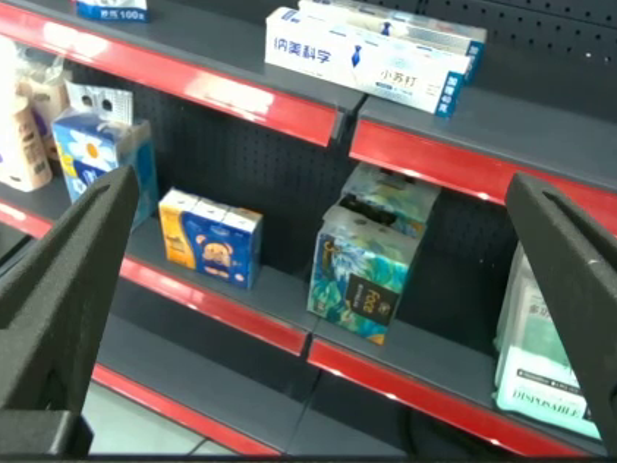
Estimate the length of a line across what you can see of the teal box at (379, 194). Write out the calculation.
True size ≈ 13.3 cm
Opposite edges: (346, 182), (430, 213)
Size in the image = √((430 - 346)² + (213 - 182)²) = 90 px
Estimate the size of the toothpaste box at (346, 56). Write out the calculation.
True size ≈ 21.8 cm
Opposite edges: (267, 35), (461, 88)
Size in the image = √((461 - 267)² + (88 - 35)²) = 201 px
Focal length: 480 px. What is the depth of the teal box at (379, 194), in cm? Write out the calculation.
Depth = focal length × true size / size in the image = 480 × 13.3 / 90 = 70.9 cm
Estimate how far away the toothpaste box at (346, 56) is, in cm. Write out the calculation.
Depth = focal length × true size / size in the image = 480 × 21.8 / 201 = 52.1 cm
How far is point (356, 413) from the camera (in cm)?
104.8
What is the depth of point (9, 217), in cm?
91.7
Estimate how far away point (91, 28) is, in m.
0.578
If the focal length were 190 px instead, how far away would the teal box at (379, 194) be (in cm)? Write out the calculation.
Depth = focal length × true size / size in the image = 190 × 13.3 / 90 = 28.1 cm
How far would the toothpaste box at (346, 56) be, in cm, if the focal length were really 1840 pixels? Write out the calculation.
Depth = focal length × true size / size in the image = 1840 × 21.8 / 201 = 199.6 cm
